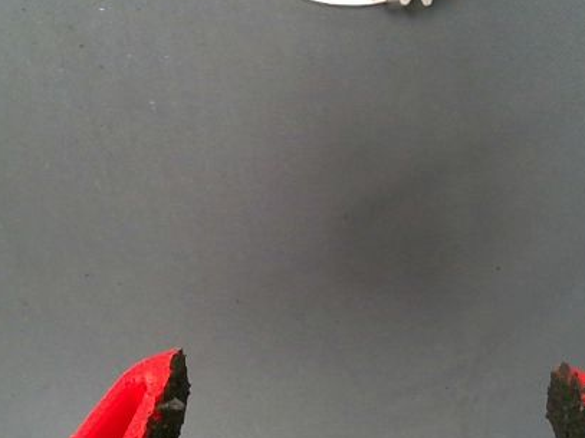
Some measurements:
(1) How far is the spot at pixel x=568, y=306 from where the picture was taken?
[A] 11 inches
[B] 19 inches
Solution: A
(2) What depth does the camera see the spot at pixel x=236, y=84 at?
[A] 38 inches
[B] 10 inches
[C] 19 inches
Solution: B
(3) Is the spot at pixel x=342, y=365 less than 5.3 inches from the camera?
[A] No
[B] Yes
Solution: A
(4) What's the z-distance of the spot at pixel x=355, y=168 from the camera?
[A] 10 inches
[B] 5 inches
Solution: A
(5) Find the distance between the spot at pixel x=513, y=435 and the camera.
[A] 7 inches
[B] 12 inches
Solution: B
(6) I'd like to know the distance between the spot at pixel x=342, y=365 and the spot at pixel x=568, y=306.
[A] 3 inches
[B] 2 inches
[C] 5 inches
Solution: C
